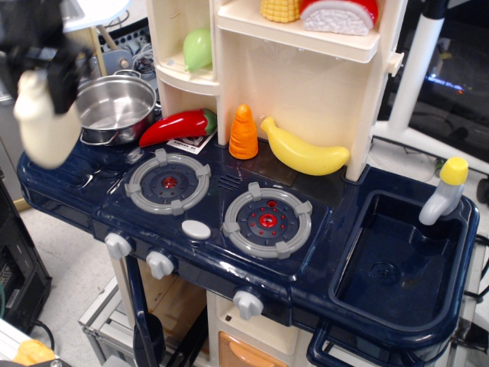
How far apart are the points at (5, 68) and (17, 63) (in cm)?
1.7
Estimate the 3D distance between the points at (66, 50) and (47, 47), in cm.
1.3
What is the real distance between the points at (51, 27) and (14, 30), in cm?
2.8
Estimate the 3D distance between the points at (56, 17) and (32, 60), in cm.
3.8
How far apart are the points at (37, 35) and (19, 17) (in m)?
0.02
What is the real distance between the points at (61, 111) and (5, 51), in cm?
6.0
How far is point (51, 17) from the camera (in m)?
0.35
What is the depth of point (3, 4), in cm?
32.3
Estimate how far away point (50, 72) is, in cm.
35.6
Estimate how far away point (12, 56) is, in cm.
36.4
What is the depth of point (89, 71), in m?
0.36
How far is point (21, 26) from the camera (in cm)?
33.4
